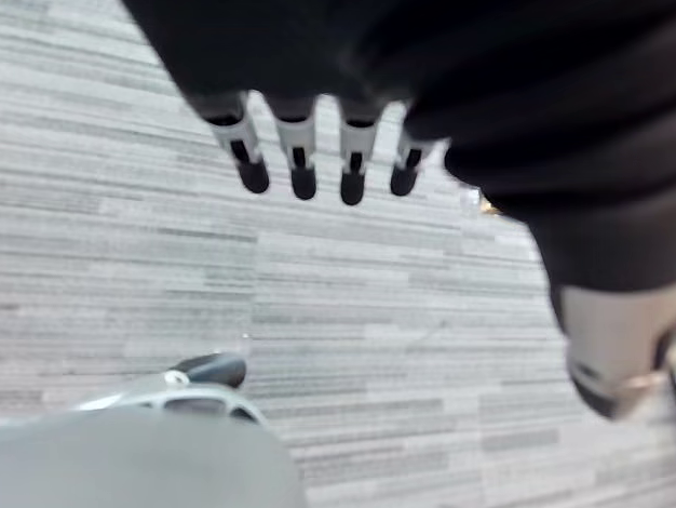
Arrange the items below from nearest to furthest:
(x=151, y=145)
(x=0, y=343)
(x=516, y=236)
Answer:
(x=0, y=343) → (x=151, y=145) → (x=516, y=236)

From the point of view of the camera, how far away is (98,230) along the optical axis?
0.554 metres

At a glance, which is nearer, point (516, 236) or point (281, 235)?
point (281, 235)

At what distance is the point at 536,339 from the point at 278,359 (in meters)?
0.592

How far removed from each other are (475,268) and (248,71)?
76.4 cm

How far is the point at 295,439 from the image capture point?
1.808 feet

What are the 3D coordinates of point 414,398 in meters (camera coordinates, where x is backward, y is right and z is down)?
(-0.627, 0.149, 0.282)

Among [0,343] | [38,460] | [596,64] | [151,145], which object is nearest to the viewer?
[596,64]

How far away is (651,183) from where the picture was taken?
0.238ft

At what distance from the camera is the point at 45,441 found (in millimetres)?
174

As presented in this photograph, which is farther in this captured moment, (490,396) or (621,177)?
(490,396)

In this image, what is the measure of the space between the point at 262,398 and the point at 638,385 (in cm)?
53.1

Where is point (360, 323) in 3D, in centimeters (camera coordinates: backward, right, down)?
(-63.5, 4.3, 13.7)

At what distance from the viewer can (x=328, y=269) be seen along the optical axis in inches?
25.41

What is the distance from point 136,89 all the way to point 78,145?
0.490ft

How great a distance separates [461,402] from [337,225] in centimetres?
44.2

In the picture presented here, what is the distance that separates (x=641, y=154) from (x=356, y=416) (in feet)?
2.004

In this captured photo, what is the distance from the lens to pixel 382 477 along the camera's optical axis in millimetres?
573

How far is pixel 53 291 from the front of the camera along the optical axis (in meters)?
0.515

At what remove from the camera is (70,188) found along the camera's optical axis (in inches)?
21.95

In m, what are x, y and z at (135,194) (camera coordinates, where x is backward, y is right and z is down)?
(-0.584, -0.352, -0.104)

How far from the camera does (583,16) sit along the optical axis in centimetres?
4.1

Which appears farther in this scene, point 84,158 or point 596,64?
point 84,158
